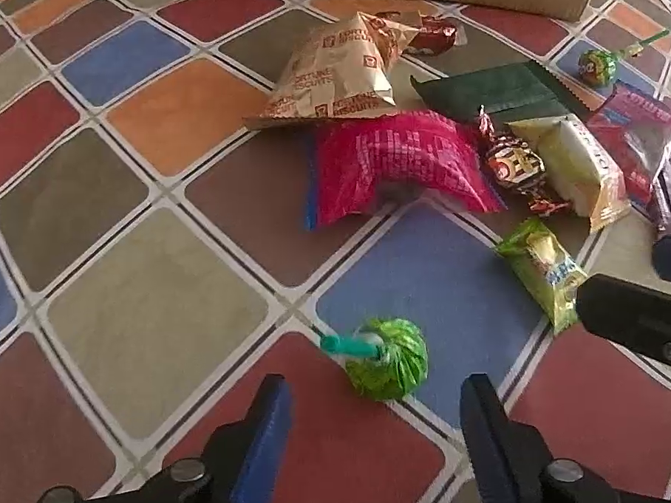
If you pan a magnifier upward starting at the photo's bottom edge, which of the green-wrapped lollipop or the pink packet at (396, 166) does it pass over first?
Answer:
the green-wrapped lollipop
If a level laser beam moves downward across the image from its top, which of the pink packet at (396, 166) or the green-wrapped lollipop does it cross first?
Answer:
the pink packet
